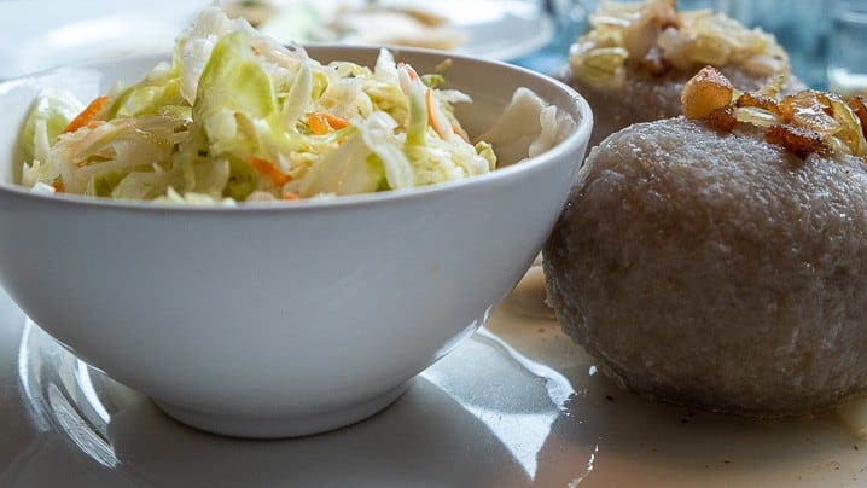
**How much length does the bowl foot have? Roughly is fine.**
5 centimeters.

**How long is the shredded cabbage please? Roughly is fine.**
11 centimeters.

